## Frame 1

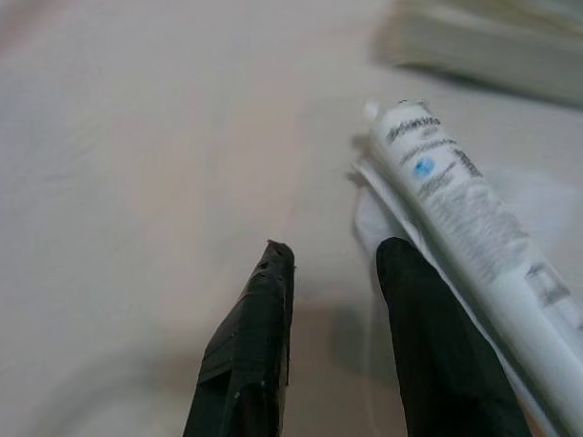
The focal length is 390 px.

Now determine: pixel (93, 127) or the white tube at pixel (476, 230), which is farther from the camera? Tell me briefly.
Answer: That would be pixel (93, 127).
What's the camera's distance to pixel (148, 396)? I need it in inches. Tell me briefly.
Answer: Its depth is about 4.6 inches.
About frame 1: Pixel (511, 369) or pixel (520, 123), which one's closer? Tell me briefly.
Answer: Pixel (511, 369) is in front.
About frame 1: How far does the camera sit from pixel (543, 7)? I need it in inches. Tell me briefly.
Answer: The camera is 4.4 inches from pixel (543, 7).
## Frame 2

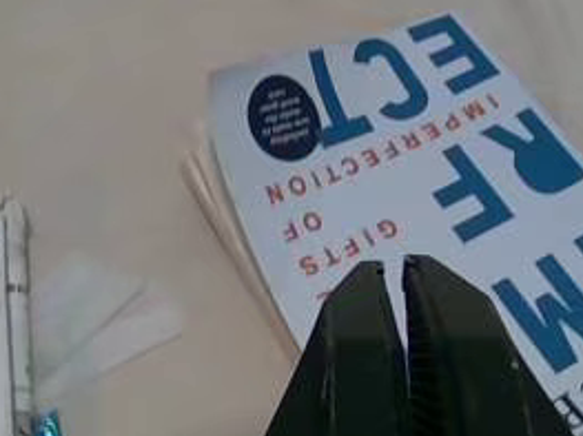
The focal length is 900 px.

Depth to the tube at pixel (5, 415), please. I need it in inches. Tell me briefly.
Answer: Its depth is about 13.8 inches.
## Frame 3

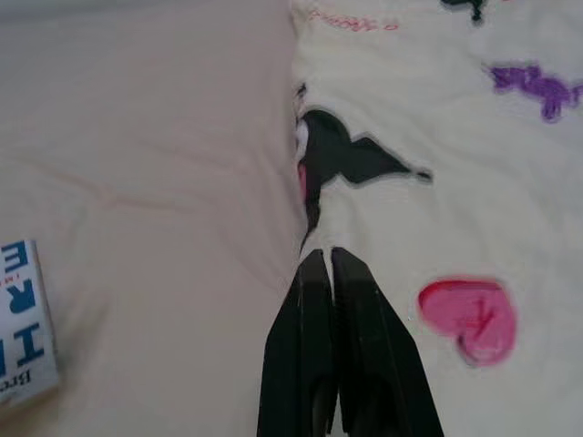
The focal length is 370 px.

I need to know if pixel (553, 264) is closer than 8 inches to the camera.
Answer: No.
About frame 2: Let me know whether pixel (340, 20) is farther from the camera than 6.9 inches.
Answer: Yes.
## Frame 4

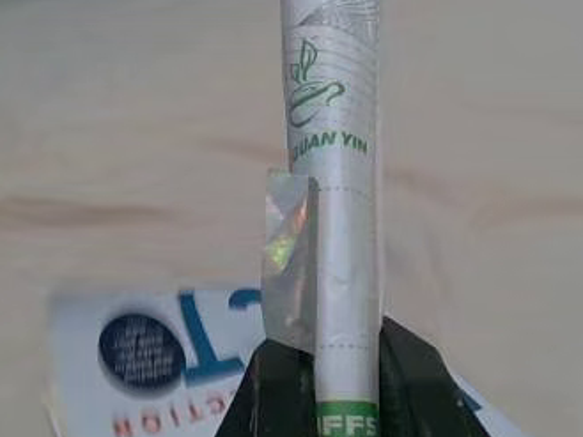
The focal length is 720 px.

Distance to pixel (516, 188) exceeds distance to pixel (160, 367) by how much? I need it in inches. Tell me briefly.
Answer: Pixel (516, 188) is farther by 5.2 inches.
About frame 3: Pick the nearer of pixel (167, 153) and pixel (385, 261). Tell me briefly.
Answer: Going with pixel (385, 261).
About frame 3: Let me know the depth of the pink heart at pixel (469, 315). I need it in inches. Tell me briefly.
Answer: About 11.2 inches.
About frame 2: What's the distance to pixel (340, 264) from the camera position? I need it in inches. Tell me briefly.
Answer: About 13.6 inches.
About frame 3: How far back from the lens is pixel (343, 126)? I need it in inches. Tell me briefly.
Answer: It's roughly 16.4 inches from the lens.
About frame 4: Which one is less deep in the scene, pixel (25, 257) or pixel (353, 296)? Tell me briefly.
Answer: That's pixel (353, 296).
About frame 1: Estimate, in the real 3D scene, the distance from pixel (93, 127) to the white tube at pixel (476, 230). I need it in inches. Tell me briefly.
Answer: They're about 6.2 inches apart.
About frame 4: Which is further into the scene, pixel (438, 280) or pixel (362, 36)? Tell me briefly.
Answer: Pixel (438, 280) is the more distant one.
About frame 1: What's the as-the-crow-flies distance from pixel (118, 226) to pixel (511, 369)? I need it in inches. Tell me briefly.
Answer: Roughly 5.2 inches.
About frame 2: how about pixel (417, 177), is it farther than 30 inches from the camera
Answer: No.
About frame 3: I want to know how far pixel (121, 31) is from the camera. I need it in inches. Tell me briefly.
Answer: I'd say 31.0 inches.
